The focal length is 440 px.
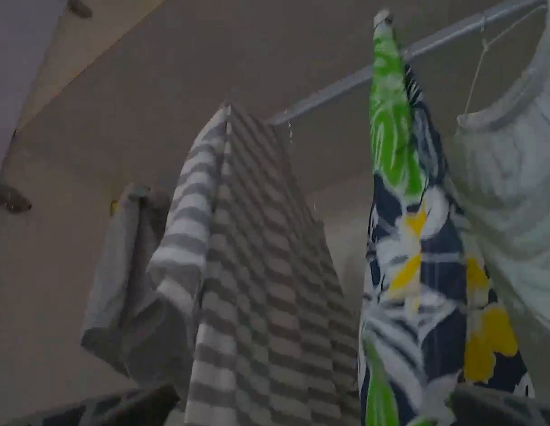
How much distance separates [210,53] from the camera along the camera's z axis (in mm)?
702

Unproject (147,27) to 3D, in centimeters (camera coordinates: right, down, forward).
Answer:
(-19.0, -27.7, 66.9)

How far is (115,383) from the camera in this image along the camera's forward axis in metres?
0.856

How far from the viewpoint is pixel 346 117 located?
80.3 centimetres

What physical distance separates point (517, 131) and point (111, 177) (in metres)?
0.805

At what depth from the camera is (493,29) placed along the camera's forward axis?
2.008 feet

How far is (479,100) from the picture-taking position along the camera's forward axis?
760 mm

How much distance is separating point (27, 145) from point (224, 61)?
0.459 meters

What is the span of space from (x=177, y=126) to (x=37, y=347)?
47.1 centimetres

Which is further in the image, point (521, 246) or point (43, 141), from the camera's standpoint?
point (43, 141)

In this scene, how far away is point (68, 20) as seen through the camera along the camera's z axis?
110.3cm

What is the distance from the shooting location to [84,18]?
3.747 ft

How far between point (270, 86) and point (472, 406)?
70.1 centimetres

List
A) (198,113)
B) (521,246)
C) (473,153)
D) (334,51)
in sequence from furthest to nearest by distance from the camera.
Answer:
(198,113) > (334,51) > (473,153) > (521,246)

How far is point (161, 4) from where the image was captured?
0.639 meters

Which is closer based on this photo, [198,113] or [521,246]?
[521,246]

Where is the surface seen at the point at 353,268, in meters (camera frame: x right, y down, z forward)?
(0.152, 0.107, 0.857)

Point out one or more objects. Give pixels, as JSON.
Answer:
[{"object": "floral shorts", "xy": [410, 357]}]
